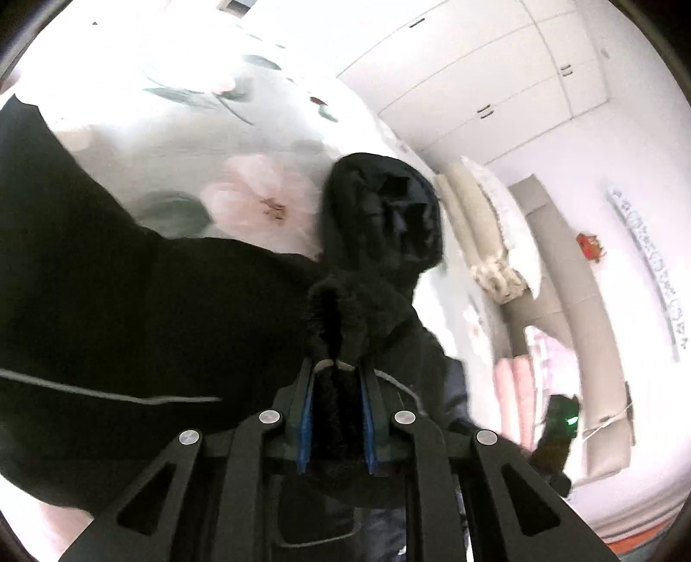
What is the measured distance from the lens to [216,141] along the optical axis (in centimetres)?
29.2

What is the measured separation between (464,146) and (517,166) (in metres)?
0.48

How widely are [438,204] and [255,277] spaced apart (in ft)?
1.07

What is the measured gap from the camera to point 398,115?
1.51 meters

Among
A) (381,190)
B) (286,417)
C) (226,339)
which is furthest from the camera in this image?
(381,190)

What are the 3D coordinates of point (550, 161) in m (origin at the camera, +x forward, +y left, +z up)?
(1.394, -1.621, 1.018)

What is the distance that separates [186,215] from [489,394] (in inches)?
35.90

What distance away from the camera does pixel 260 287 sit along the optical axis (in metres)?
0.20

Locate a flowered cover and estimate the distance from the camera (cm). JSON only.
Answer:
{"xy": [259, 203], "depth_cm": 30.2}

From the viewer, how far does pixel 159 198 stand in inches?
8.30

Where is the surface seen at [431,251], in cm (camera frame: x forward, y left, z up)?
(43.5, -15.5, 7.1)

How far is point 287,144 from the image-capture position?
39.2 cm

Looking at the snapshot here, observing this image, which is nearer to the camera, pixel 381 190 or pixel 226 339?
pixel 226 339

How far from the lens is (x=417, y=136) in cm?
165.4

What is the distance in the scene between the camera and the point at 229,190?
0.28m

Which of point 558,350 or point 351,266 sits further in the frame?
point 558,350

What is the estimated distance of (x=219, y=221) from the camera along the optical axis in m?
0.26

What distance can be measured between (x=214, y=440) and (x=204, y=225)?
0.23 m

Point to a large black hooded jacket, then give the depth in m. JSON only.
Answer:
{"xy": [130, 311], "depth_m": 0.122}
